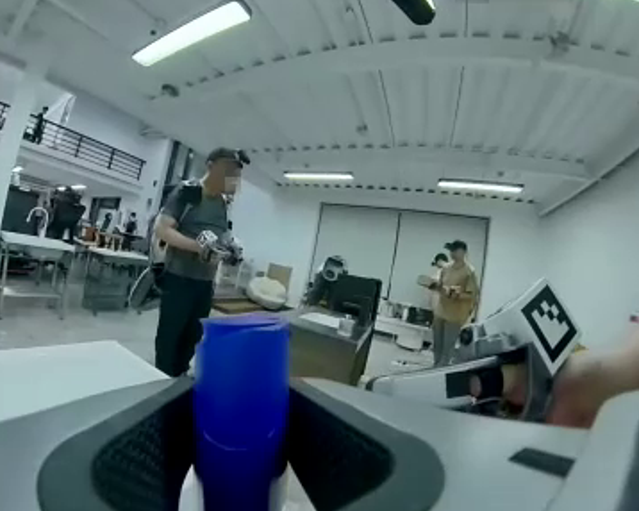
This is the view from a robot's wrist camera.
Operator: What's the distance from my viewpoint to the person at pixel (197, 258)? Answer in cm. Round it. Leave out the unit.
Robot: 144
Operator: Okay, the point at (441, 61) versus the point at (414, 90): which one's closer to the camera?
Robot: point at (441, 61)
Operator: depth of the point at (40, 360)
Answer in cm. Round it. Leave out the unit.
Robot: 54
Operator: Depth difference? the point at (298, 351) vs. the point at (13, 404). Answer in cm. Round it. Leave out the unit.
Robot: 99
